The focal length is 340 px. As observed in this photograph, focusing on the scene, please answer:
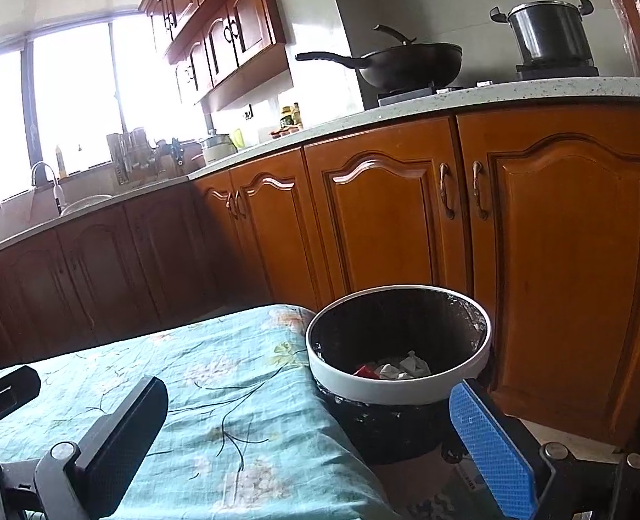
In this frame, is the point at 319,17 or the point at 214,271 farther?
the point at 214,271

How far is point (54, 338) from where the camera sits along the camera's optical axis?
1.15 m

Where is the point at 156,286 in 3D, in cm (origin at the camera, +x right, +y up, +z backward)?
(-76.9, -11.8, -146.3)

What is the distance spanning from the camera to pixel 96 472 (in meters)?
0.06

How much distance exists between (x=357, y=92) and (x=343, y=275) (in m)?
0.63

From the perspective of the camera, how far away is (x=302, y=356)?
369 millimetres

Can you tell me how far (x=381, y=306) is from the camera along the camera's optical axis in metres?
0.43

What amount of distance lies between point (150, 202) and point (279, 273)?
74.3 cm

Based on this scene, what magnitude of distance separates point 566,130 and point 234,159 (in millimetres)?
1023

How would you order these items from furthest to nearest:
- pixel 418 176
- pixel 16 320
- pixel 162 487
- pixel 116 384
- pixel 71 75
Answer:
pixel 71 75 → pixel 16 320 → pixel 418 176 → pixel 116 384 → pixel 162 487

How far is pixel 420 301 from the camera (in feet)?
1.38

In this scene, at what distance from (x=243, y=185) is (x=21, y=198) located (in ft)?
4.52

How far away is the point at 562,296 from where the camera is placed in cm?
51.5

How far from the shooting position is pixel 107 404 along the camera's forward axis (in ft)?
1.11

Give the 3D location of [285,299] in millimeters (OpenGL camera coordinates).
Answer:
(-128, -146, -1234)

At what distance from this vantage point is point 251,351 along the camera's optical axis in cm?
40.3

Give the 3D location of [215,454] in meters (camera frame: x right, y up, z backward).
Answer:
(-0.087, -0.164, -0.242)

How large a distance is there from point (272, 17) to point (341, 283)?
113.7 centimetres

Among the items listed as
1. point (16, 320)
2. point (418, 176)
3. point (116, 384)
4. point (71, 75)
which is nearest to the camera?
point (116, 384)

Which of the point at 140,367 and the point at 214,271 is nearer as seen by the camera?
the point at 140,367

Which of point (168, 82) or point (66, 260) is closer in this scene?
point (66, 260)

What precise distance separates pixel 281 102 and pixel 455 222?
1.37m

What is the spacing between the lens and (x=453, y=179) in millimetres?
609
